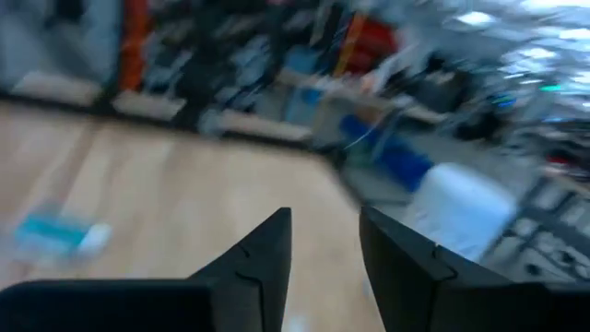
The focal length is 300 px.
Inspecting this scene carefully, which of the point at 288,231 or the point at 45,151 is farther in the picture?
the point at 45,151

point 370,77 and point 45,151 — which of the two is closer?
point 45,151

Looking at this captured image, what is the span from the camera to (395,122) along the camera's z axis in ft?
10.739

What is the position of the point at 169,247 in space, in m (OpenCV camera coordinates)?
(-0.172, 0.108, 0.401)

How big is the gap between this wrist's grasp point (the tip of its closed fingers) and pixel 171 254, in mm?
346

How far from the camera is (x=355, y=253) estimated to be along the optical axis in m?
0.529

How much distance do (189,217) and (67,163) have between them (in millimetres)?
218

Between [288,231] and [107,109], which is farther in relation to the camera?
[107,109]

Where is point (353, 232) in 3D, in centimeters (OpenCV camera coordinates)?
(11.2, 12.8, 58.2)

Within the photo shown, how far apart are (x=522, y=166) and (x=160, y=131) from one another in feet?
16.870

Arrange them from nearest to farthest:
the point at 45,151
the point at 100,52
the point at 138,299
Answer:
the point at 138,299
the point at 45,151
the point at 100,52

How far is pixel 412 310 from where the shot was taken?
6.7 centimetres

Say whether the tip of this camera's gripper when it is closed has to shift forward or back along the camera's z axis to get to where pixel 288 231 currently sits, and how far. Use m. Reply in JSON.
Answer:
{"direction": "back", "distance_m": 0.022}

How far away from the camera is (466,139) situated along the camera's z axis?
4.616 m

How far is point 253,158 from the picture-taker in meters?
0.715

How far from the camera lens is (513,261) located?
8.478ft

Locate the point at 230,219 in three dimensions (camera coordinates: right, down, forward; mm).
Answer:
(-111, 85, 495)

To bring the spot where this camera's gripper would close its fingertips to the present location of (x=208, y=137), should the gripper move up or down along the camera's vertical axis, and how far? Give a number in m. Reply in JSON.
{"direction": "up", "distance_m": 0.092}

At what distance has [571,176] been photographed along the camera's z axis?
213.1 cm

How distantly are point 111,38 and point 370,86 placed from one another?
7.513 ft

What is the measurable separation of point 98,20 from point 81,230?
8.203 feet

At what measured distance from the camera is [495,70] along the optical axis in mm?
4331

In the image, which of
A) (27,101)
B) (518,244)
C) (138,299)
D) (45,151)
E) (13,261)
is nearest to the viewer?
(138,299)

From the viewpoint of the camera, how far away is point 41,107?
0.586 metres

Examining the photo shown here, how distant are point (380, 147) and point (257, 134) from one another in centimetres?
277.5

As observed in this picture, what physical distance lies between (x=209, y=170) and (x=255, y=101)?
1885 mm

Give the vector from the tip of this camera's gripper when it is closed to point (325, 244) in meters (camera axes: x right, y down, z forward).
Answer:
(0.041, 0.117, 0.412)
